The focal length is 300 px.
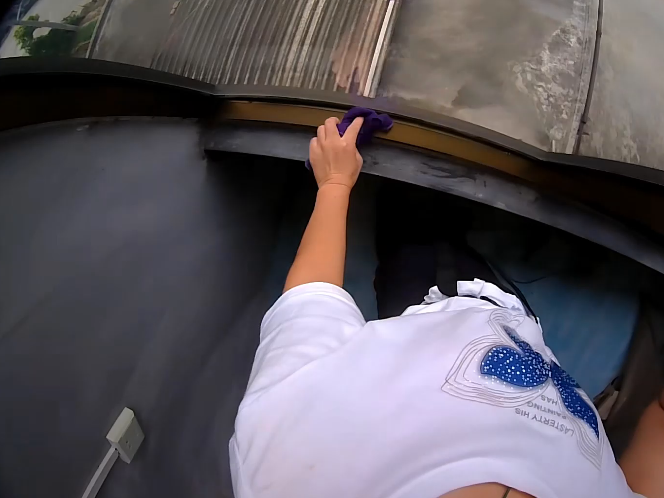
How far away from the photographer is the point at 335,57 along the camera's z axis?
387.4 cm

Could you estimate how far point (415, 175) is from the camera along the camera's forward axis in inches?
22.42

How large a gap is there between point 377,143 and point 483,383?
46.6 centimetres

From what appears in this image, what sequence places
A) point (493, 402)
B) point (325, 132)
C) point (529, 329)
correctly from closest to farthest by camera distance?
point (493, 402) < point (529, 329) < point (325, 132)

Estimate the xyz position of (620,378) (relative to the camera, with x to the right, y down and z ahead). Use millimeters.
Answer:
(2187, 975, 1328)

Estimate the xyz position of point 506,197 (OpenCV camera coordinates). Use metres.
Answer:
(0.358, -0.115, 0.545)

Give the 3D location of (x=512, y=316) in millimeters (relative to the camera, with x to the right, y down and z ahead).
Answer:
(217, 80, 310)

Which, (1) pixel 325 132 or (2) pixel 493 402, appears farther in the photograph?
(1) pixel 325 132

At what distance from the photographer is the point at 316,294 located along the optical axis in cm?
29.7

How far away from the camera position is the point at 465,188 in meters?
0.555

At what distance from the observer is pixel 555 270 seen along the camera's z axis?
121.1 cm

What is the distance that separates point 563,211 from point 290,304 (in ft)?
2.007

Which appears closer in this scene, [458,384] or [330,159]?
[458,384]

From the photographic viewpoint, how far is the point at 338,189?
0.469 metres

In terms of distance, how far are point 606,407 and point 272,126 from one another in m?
2.954

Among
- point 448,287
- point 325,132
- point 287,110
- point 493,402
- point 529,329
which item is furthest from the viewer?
point 287,110

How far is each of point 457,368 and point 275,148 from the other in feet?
1.770

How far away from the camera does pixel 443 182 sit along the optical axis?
563mm

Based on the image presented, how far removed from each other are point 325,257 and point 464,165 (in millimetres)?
355

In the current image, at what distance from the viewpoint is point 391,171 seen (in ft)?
1.875

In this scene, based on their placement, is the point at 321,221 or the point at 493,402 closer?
the point at 493,402

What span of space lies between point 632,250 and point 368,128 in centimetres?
78.7

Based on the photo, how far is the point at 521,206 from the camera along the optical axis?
0.544 meters
